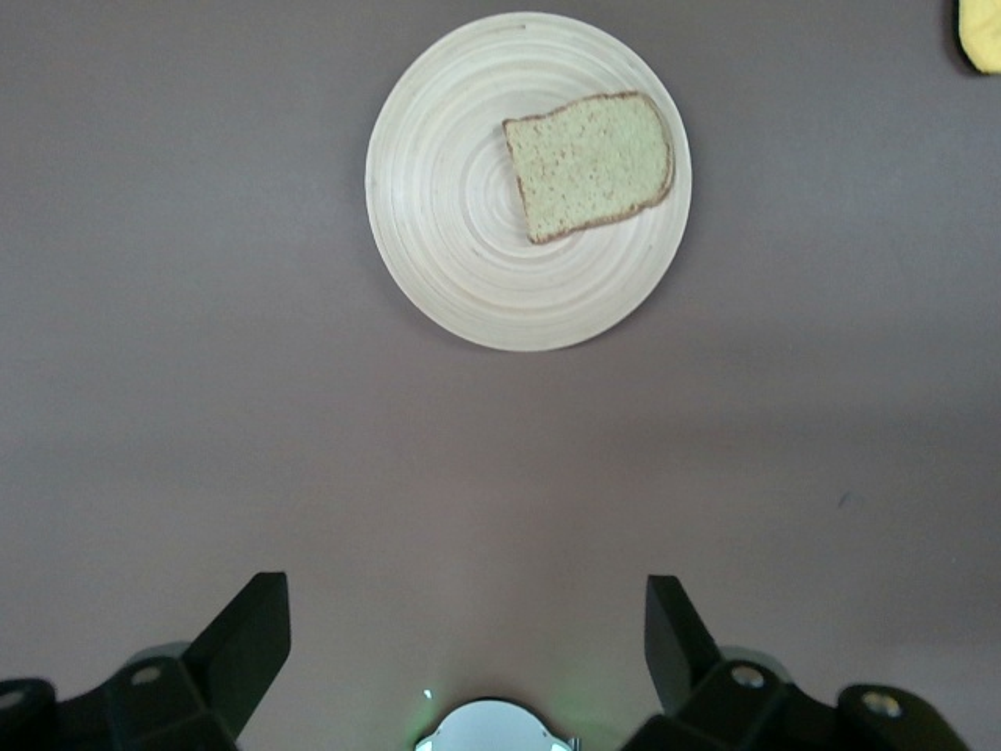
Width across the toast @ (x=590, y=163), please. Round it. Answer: About 14 centimeters, judging by the image.
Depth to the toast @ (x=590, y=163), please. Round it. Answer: Approximately 56 centimeters.
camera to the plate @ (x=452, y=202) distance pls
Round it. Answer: The plate @ (x=452, y=202) sits about 60 centimeters away.
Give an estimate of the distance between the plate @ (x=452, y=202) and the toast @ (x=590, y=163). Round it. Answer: Estimated: 14 centimeters.
